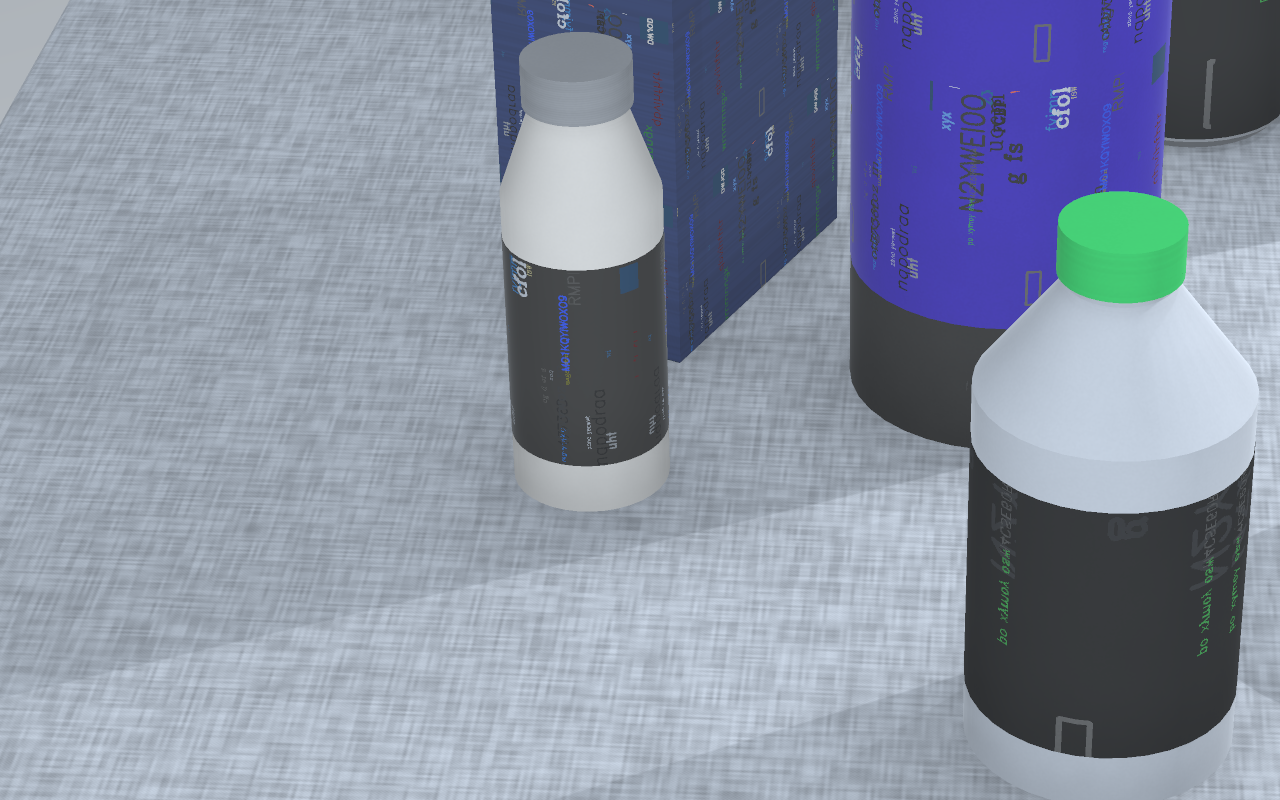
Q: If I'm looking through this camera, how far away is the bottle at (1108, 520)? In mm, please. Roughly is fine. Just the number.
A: 824
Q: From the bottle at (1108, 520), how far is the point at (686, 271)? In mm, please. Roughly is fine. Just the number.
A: 244
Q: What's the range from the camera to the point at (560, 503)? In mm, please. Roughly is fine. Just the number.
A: 986
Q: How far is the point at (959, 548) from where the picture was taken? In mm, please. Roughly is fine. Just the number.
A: 965
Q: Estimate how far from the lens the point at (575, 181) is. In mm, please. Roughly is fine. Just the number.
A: 935
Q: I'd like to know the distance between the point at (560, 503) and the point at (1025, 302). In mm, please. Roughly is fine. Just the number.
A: 140
